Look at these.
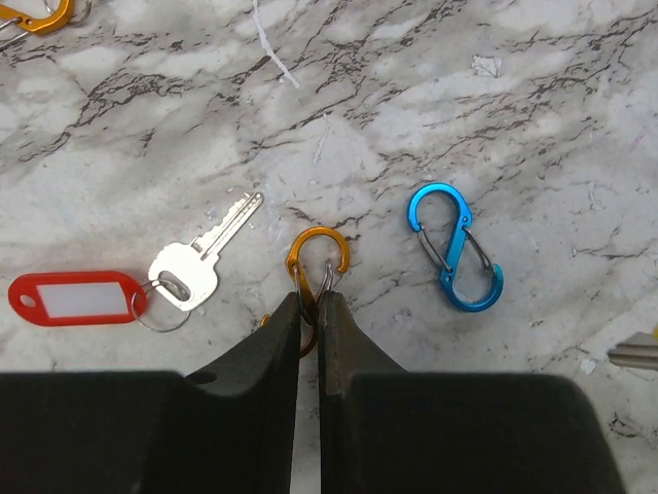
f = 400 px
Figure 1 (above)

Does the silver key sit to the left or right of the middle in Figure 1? Left.
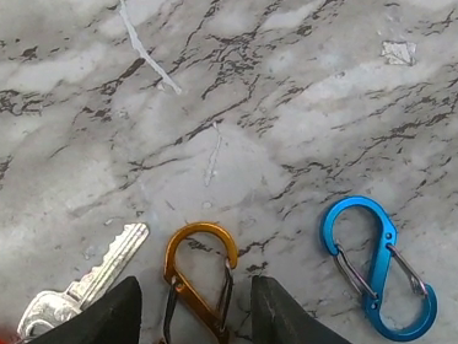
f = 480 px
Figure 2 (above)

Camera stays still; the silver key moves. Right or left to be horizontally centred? Right.
